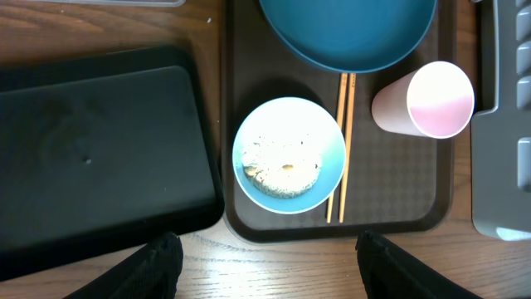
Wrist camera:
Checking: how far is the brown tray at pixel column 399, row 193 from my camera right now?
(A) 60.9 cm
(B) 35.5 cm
B
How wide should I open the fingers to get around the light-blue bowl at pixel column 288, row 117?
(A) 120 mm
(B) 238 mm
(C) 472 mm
A
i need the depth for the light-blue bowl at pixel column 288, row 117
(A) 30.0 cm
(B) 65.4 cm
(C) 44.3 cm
A
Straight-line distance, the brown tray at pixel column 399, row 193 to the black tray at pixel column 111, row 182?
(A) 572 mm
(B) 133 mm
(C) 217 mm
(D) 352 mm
D
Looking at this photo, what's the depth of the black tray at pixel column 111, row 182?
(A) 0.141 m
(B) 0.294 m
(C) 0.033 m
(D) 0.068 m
B
